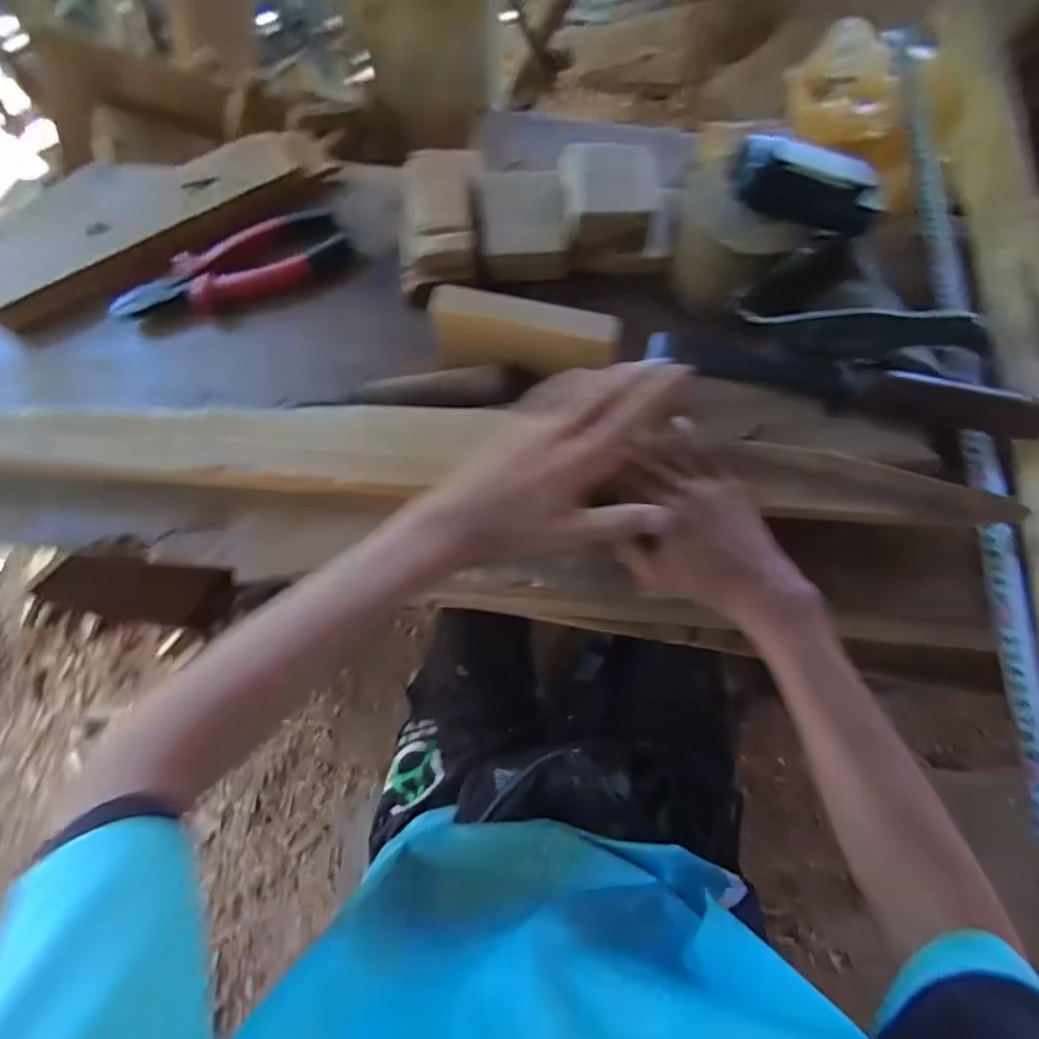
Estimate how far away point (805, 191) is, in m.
0.374
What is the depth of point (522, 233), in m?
0.430
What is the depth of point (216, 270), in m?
0.445
